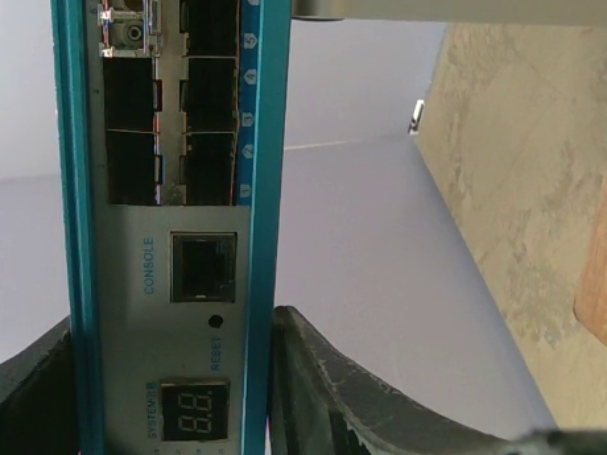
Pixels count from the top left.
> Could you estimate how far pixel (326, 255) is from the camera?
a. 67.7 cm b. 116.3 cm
a. 67.7 cm
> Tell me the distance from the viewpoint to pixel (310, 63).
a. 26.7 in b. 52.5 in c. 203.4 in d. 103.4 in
a. 26.7 in
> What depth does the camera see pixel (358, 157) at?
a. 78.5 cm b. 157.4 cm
a. 78.5 cm
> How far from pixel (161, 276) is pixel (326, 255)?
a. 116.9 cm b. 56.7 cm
b. 56.7 cm
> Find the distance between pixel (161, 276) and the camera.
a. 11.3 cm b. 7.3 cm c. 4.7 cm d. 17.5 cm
a. 11.3 cm
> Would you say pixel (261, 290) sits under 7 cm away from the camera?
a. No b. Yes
a. No
